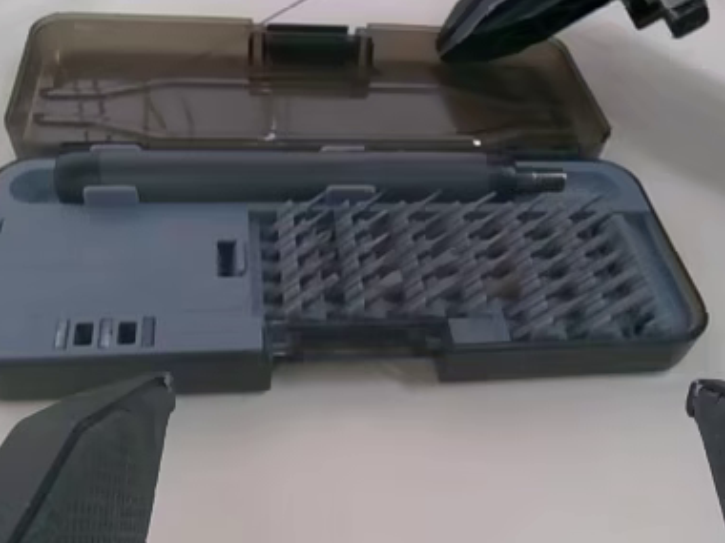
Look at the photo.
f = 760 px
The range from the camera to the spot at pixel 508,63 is 13in.
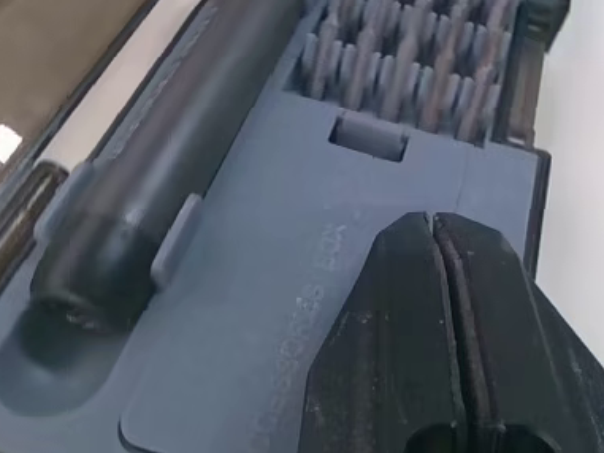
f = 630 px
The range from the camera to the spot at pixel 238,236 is 4in.
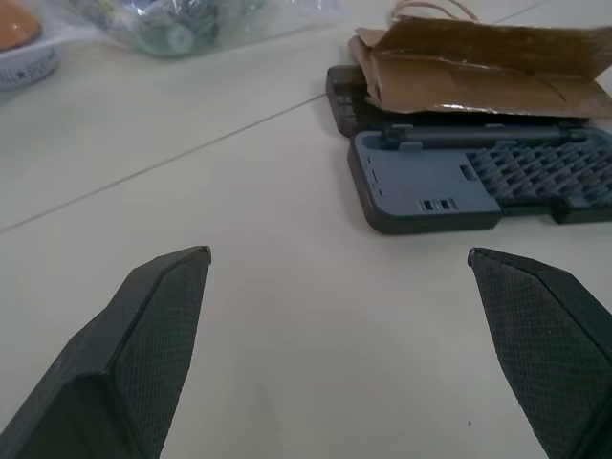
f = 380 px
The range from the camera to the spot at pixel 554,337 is 3in.
